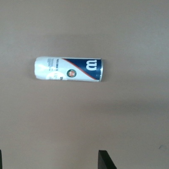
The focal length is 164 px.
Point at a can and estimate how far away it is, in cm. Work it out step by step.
Pixel: (68, 69)
Endpoints: (33, 67), (103, 70)
Apparent size = √((103 − 33)² + (70 − 67)²) = 70 px
True size ≈ 21.3 cm
Distance = focal length × true size ÷ apparent size = 164 × 21.3 ÷ 70 = 49.9 cm
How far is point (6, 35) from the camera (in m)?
0.56
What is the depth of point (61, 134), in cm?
62.4
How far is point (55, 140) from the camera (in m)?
0.63
